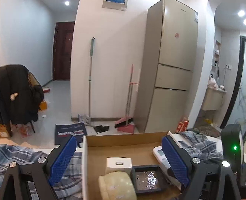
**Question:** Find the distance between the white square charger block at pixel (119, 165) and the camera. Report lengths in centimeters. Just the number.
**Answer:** 17.3

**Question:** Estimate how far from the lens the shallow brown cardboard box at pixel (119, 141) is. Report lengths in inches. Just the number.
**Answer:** 11.2

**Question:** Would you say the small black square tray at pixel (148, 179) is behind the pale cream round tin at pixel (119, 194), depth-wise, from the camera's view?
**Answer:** yes

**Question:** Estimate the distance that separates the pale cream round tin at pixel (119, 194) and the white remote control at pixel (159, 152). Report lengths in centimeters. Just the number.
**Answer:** 17.7

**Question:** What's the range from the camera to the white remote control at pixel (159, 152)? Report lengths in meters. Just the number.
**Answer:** 0.268

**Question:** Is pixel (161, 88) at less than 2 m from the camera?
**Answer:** yes

